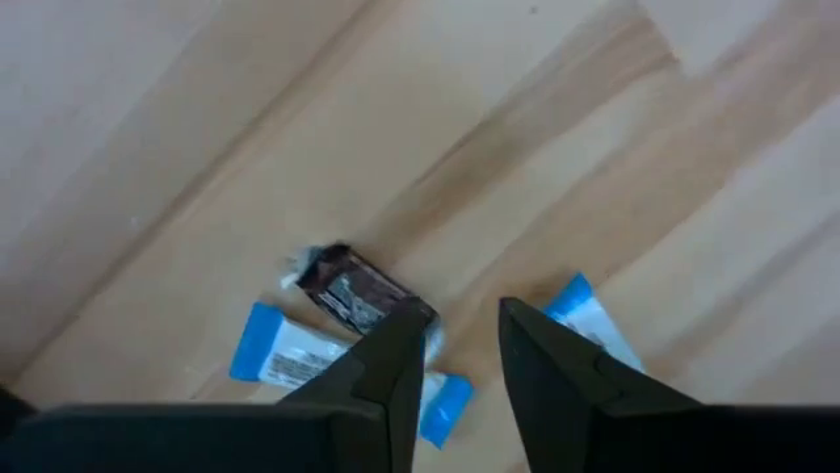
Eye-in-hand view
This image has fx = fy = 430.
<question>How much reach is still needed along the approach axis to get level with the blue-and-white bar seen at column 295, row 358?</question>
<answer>approx. 0.044 m</answer>
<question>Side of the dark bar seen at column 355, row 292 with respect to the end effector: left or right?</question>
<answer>left</answer>
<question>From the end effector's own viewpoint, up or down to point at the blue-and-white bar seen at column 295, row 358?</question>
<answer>down</answer>
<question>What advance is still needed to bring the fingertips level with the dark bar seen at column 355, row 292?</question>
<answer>approx. 0.050 m</answer>
